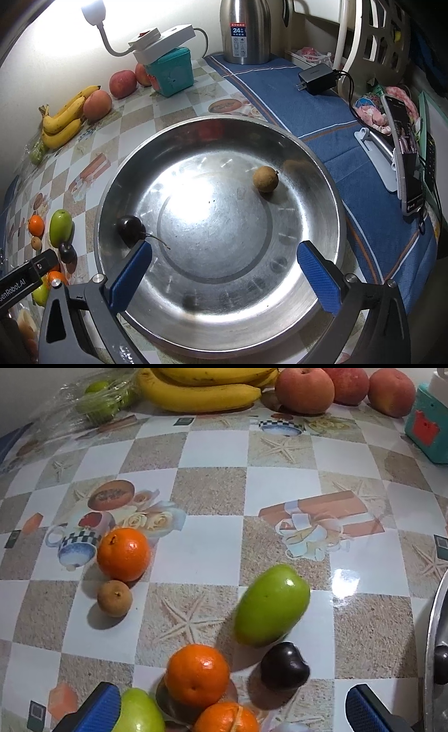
Pick the nearer of the longan at 114,598 and the point at 230,393.
The longan at 114,598
how far the longan at 114,598 from the point at 50,593
(Unit: cm) Round it.
About 9 cm
Need depth of the point at 376,554 from the camera. (Unit: cm) Round it.
About 19 cm
camera to the point at 237,399 distance pls
(Unit: cm) Round it.
About 30 cm
Tell me the distance between the camera and the point at 201,573. (Unit: cm) Round it.
About 20 cm
